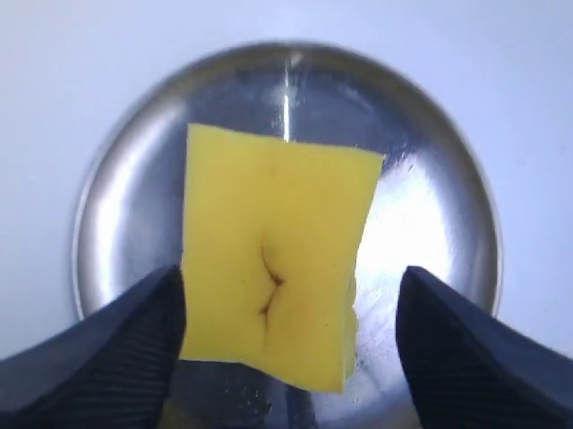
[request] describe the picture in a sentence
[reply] A yellow, roughly square sponge-like piece with a dark split in it sits on a round shiny metal plate on a pale surface, with two dark gripper fingers at the bottom corners.
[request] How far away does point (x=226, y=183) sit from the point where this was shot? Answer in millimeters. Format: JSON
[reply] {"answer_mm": 242}
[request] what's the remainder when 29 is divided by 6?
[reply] 5
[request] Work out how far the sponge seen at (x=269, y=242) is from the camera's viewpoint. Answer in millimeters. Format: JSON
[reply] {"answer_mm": 238}
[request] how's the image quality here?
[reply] Soft and a bit blurry
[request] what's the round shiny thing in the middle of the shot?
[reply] It looks like a metal plate or shallow dish.
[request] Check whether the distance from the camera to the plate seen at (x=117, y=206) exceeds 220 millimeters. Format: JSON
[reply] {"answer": true}
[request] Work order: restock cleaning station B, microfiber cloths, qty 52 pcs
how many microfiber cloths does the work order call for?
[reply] 52 pcs
